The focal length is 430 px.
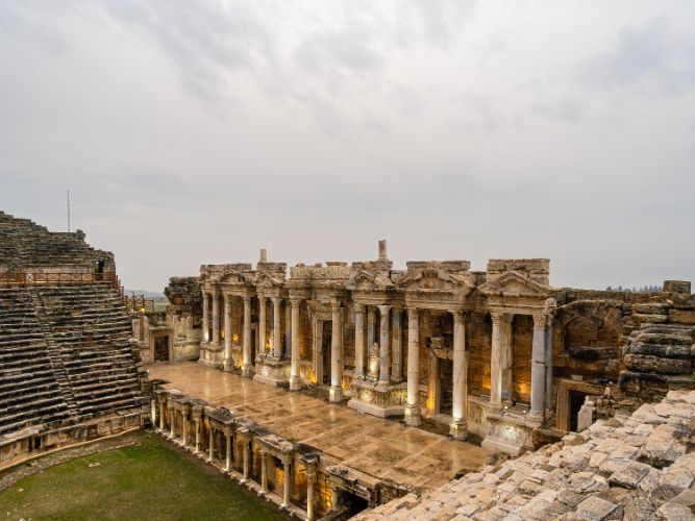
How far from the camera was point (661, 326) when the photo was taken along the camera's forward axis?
10.6 meters

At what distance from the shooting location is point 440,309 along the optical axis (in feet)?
54.6

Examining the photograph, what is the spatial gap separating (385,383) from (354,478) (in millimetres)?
6078

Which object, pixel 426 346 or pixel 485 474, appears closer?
pixel 485 474

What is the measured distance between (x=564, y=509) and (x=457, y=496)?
345cm

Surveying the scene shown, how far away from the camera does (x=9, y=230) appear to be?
26782 millimetres

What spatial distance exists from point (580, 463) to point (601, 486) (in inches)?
61.3

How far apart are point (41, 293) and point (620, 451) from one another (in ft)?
84.3

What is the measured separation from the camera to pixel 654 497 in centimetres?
413

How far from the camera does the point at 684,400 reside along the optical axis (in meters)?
7.86

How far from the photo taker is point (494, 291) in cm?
1414

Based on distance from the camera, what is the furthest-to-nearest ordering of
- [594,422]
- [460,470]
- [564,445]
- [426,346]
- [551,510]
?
[426,346] → [460,470] → [594,422] → [564,445] → [551,510]

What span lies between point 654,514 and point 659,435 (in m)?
3.12

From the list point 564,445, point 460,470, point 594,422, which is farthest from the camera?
point 460,470

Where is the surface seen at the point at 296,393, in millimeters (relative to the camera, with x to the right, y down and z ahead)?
(-2405, 6243, 20156)

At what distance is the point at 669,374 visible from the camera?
9.56m

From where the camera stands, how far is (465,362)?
15428 millimetres

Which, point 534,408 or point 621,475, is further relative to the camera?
point 534,408

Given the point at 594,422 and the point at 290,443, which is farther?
the point at 290,443

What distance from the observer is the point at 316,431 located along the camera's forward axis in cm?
1514

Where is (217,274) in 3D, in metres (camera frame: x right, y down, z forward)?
(-7.96, 0.88, 26.08)

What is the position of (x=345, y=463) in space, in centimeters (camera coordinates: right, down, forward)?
(-7, 589, 1253)

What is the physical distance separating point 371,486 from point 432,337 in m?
7.24
